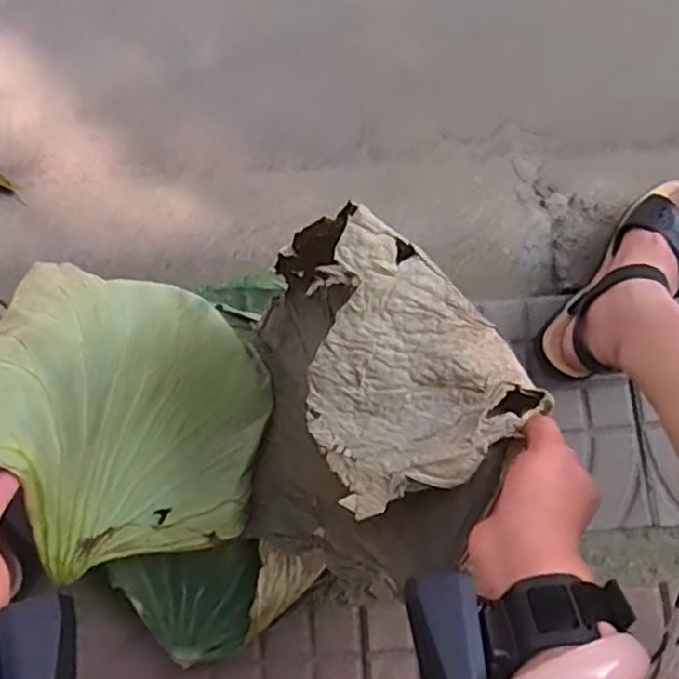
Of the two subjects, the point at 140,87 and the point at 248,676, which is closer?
the point at 248,676

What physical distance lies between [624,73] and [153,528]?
2.704 ft

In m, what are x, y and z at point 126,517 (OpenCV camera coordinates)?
(-0.180, 0.151, 0.592)

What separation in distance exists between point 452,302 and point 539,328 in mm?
338

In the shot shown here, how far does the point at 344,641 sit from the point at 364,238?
0.458 m

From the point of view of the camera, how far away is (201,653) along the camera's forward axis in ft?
2.056

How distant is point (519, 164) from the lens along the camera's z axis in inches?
34.14

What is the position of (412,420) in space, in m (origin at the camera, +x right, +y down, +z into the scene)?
(0.047, 0.053, 0.451)

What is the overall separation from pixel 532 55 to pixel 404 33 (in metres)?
0.178

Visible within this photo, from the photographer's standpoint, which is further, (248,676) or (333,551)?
(248,676)

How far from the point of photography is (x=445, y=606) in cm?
34.6

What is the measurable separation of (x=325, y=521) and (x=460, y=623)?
231 mm

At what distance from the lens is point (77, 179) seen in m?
0.870

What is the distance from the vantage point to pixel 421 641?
0.343 metres

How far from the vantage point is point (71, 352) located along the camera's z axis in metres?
0.495

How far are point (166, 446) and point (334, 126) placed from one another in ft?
1.569

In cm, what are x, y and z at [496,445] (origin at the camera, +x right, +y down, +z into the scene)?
(10.3, 6.9, 45.9)

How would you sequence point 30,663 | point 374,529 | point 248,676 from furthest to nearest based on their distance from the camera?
point 248,676 > point 374,529 > point 30,663

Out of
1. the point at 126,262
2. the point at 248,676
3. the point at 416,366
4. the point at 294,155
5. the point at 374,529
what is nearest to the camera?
the point at 416,366

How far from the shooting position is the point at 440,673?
0.333m

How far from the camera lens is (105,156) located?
2.884 ft

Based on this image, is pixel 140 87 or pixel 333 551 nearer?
pixel 333 551

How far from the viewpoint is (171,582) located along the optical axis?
654mm
